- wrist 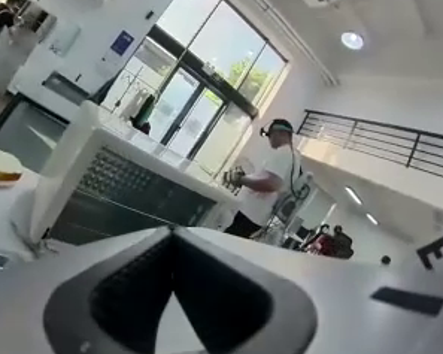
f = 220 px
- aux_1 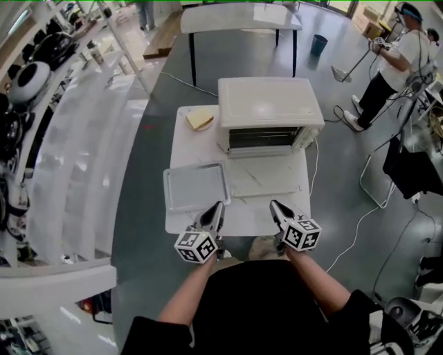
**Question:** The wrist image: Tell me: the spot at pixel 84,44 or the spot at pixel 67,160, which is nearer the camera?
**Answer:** spot at pixel 67,160

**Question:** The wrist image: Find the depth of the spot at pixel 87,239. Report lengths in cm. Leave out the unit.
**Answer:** 41

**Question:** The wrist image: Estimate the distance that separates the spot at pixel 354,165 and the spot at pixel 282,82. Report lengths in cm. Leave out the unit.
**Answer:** 245

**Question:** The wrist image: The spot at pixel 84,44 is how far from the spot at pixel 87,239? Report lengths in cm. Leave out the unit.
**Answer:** 413

